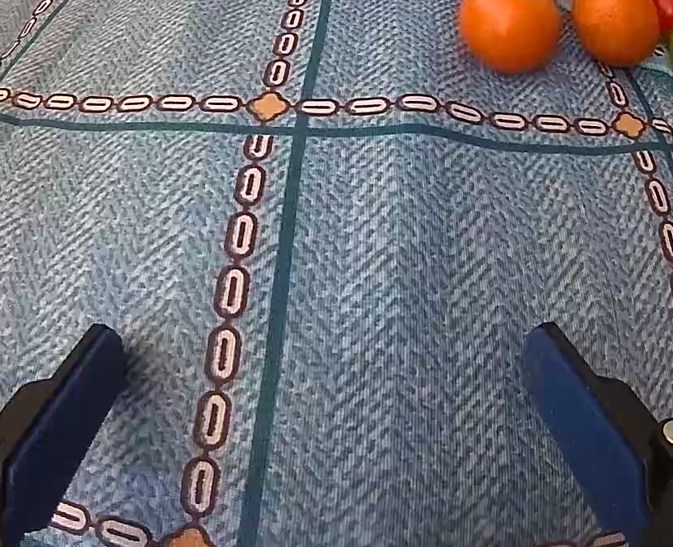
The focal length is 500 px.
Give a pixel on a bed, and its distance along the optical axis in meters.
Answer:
(292, 227), 0.138 meters

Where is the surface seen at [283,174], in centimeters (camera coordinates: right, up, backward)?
(-1.6, 2.9, -14.5)

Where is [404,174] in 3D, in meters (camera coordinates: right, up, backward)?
(0.020, 0.029, -0.143)

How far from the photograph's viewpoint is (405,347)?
122 mm

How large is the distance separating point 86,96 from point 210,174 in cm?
7.0

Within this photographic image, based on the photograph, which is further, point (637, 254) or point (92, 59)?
point (92, 59)

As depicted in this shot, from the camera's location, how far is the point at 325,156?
14.8cm

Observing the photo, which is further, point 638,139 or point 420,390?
point 638,139

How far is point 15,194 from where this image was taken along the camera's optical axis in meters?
0.14

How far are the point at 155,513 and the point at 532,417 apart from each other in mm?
93

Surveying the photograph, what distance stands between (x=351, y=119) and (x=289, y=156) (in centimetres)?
2.4

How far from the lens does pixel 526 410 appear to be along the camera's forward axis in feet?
0.37

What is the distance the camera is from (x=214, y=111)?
158 millimetres

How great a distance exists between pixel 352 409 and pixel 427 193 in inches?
2.52

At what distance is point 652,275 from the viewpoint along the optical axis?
128 mm

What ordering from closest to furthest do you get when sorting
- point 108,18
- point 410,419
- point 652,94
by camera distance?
point 410,419 < point 652,94 < point 108,18

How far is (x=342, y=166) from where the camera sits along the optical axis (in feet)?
0.48

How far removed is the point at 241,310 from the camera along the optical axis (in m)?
0.13
